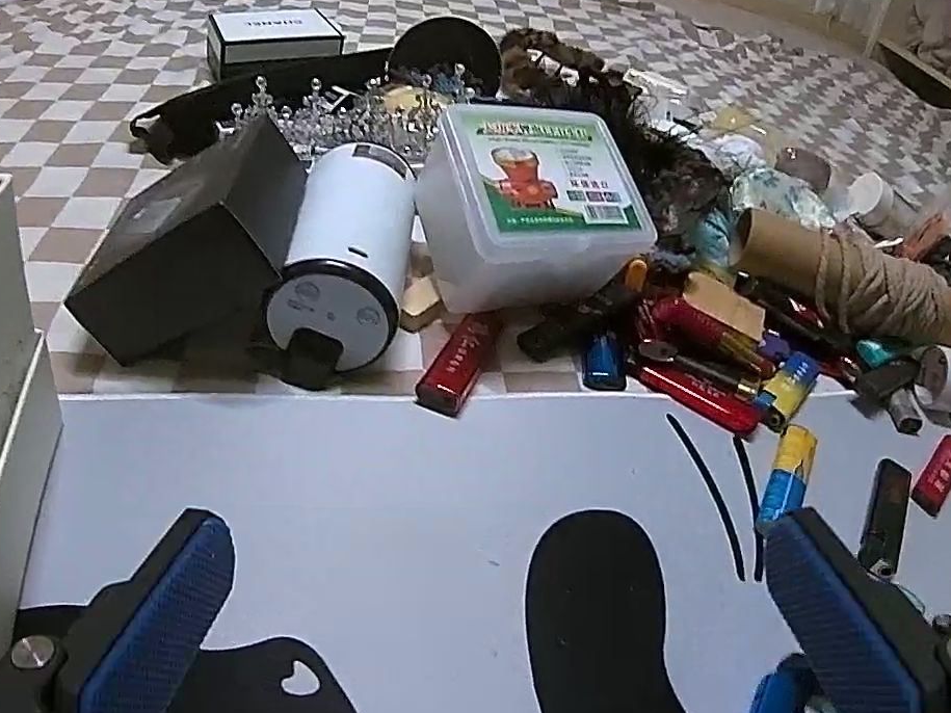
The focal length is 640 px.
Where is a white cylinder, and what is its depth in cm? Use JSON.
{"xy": [341, 288], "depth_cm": 26.4}
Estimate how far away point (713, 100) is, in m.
0.754
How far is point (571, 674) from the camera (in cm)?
20.1
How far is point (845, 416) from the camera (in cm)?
34.7
